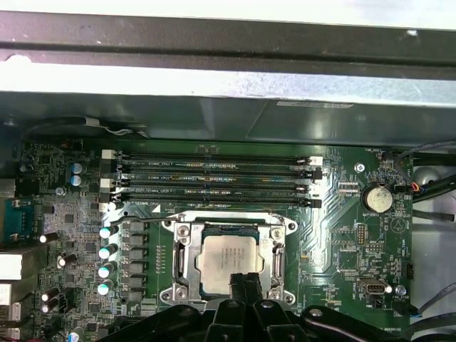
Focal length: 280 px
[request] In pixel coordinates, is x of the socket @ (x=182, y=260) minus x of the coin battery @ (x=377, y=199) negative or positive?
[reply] negative
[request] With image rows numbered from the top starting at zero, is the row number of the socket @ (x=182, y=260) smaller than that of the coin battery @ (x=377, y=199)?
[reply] no
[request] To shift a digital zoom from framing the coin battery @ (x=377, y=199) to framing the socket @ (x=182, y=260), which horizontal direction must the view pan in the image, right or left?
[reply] left
